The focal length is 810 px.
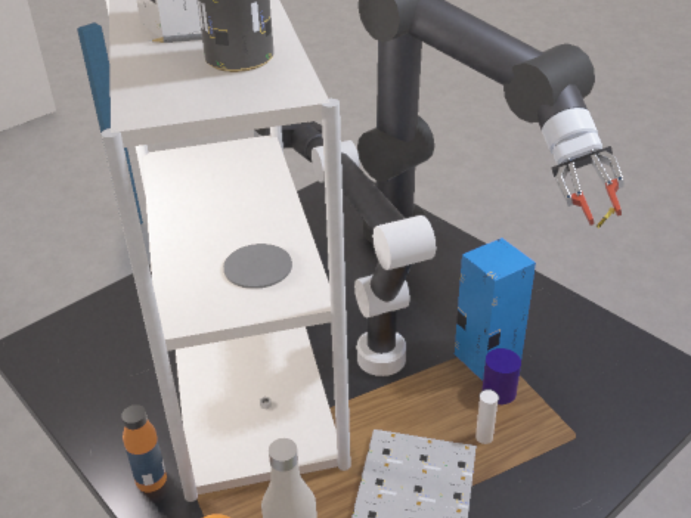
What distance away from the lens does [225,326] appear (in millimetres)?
920

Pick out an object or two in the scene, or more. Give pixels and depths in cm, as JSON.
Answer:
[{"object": "can", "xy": [234, 8], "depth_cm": 79.1}, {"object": "coaster", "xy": [257, 266], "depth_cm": 100.0}, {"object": "book", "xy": [411, 508], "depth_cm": 104.1}]

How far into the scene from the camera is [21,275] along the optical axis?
2.75 metres

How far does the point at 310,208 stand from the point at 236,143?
37.7cm

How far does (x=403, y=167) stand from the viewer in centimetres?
139.6

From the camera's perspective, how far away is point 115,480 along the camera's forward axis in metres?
1.10

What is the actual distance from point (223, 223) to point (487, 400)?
42.3 centimetres

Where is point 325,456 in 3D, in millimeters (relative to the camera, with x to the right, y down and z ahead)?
(-27, 267, 1102)

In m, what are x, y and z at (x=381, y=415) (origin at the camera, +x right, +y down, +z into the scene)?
(0.052, 0.226, 1.181)

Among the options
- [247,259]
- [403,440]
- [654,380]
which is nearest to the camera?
[247,259]

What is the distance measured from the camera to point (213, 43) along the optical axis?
82.0 centimetres

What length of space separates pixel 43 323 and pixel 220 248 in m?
0.48

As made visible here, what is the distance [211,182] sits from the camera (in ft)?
3.82

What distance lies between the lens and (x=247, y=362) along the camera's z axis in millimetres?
1246

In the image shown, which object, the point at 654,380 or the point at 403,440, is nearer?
the point at 403,440

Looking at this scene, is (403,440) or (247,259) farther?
(403,440)

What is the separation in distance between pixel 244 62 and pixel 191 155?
42.0 cm

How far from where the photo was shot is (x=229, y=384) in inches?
47.65
